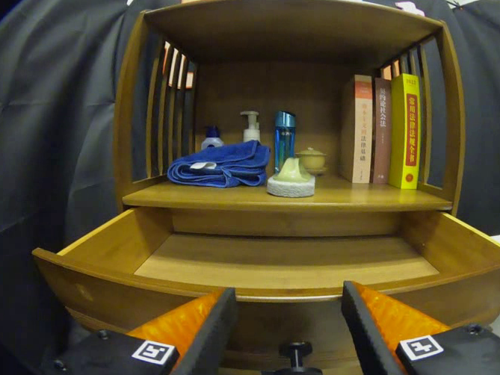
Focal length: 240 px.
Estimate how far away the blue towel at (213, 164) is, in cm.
47.5
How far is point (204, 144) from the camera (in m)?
0.62
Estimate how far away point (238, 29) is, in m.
0.40
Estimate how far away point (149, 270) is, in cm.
33.4
